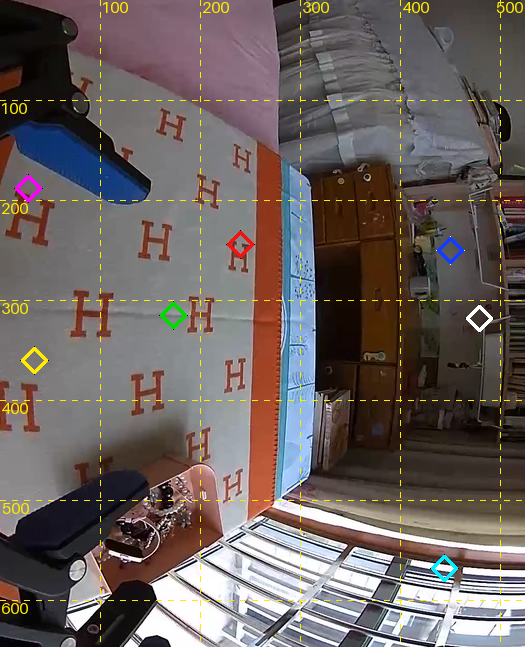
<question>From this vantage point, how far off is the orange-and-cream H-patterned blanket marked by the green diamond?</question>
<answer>About 36.5cm.</answer>
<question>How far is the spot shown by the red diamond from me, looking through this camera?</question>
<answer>About 46.6cm.</answer>
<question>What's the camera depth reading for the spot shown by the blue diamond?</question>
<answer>About 146.8cm.</answer>
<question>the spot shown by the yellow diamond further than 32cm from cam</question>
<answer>No.</answer>
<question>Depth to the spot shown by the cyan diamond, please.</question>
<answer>About 64.0cm.</answer>
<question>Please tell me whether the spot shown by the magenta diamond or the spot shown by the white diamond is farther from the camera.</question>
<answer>The spot shown by the white diamond.</answer>
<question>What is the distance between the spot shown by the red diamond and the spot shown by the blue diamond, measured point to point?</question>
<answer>About 148.1cm.</answer>
